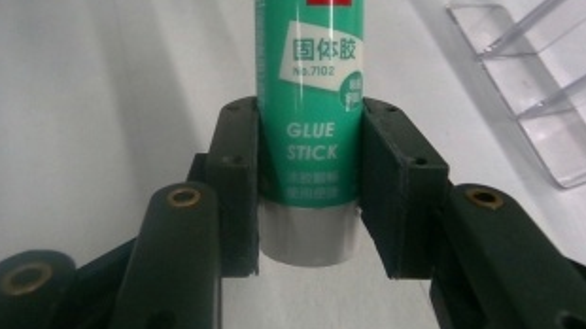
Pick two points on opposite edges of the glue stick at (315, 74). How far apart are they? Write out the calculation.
Actual size ≈ 2.3 cm
Edges: (258, 74), (361, 74)
Size in the image = 361 - 258 = 103 px
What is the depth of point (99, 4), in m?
0.178
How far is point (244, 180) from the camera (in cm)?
7.2
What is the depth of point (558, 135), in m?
0.211
